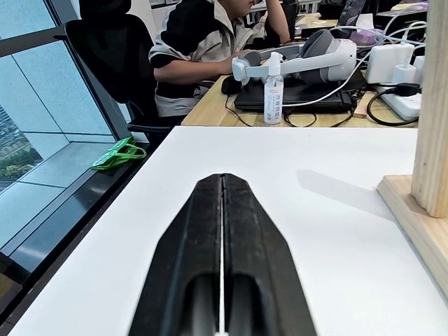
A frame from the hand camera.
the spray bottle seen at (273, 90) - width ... 3.8 centimetres.
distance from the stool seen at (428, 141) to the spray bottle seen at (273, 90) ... 29.1 centimetres.
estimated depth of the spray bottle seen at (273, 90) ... 43.4 centimetres.
